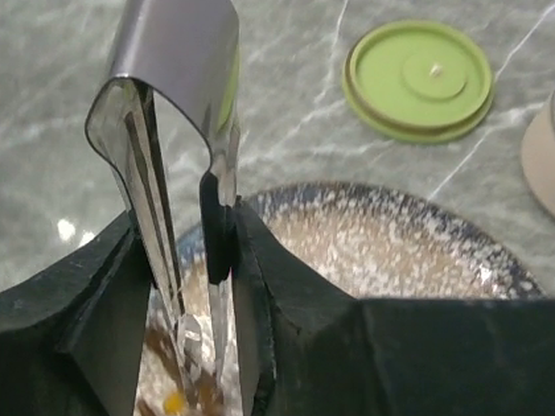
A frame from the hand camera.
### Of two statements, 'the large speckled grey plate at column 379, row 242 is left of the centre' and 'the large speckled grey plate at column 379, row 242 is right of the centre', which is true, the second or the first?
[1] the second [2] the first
[1] the second

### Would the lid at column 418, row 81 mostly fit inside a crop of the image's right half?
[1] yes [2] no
[1] yes

